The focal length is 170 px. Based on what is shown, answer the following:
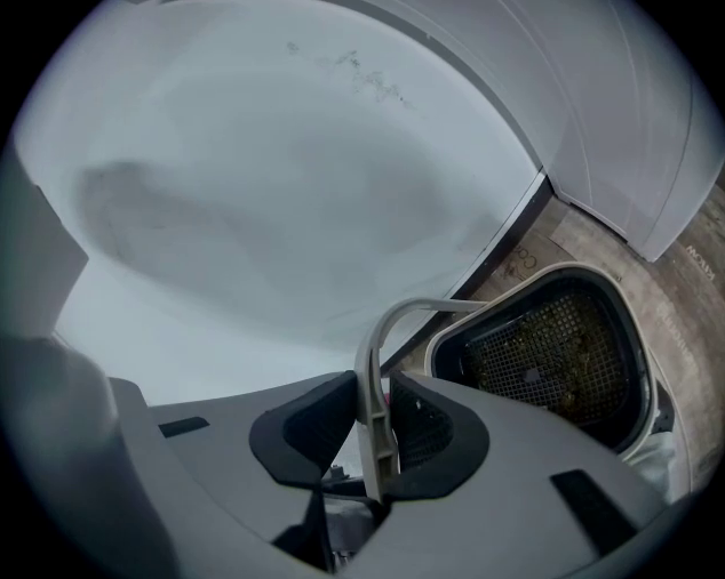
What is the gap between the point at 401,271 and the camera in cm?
34.1

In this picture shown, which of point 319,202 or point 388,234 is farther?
point 388,234

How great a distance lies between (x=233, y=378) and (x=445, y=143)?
0.904 metres

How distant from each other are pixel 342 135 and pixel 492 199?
28.1cm

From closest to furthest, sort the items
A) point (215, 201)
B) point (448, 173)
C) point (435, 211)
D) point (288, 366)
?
1. point (215, 201)
2. point (448, 173)
3. point (435, 211)
4. point (288, 366)

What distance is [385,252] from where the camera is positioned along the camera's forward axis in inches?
11.91

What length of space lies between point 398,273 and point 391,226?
0.106m

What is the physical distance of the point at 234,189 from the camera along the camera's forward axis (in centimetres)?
17.8

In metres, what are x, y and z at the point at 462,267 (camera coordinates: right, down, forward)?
(0.236, -0.051, 0.372)

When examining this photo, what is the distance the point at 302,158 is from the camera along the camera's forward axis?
0.576ft

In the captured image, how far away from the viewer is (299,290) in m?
0.321

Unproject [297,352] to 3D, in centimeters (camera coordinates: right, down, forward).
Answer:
(-19.1, 18.6, 47.9)

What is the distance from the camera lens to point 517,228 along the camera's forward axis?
300 millimetres

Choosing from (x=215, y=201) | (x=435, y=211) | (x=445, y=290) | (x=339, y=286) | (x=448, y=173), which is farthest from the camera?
(x=445, y=290)

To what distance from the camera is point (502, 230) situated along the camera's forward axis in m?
0.303

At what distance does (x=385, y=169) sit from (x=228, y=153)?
204 mm

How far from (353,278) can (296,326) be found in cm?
19.0

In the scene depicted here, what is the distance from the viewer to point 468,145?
0.185 m

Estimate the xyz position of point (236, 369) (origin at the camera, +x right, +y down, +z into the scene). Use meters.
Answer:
(-0.441, 0.280, 0.495)

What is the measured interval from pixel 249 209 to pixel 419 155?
0.244 m

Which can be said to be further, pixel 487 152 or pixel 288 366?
pixel 288 366

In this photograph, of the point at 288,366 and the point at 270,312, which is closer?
the point at 270,312

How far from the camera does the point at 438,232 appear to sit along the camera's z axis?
0.292 metres
